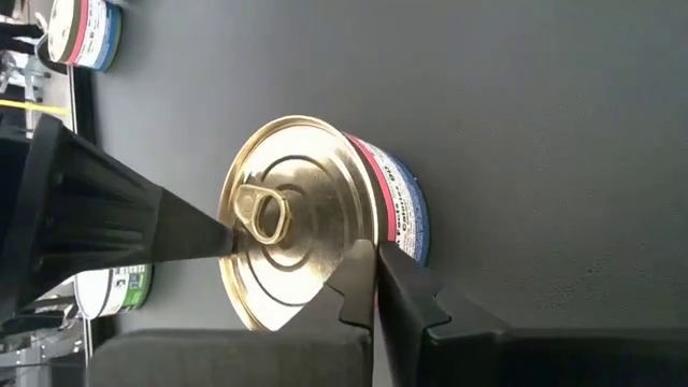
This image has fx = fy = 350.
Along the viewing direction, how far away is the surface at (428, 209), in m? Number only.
0.136

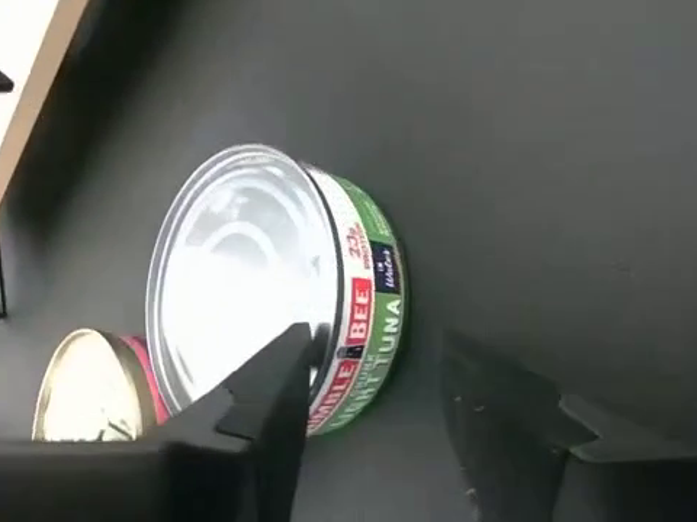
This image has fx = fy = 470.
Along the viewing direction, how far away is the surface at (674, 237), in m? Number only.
0.090

